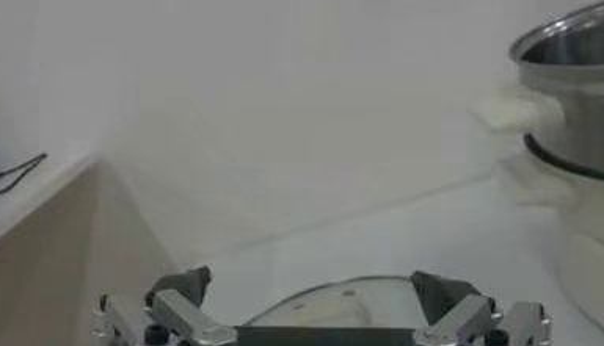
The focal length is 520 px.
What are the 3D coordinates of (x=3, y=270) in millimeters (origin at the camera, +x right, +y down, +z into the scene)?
(-462, 150, 792)

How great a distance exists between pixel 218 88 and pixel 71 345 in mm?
491

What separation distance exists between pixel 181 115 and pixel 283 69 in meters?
0.154

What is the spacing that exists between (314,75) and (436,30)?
16.5cm

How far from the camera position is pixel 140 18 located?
0.660m

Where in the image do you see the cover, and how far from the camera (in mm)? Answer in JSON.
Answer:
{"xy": [314, 301], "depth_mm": 554}

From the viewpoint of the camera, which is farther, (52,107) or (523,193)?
(52,107)

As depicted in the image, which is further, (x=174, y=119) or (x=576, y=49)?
(x=174, y=119)

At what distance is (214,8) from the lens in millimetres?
652

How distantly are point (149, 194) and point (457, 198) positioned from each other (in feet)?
1.400

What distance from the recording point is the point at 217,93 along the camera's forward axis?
0.689 meters

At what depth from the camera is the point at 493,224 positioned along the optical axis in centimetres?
59.3

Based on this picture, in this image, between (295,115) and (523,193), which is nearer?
(523,193)

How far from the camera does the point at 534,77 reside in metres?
0.352

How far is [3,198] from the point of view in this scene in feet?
1.971

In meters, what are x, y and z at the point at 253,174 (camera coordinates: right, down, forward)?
(-0.069, 0.002, 0.725)

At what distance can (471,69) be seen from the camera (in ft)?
2.175

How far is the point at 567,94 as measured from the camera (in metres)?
0.325
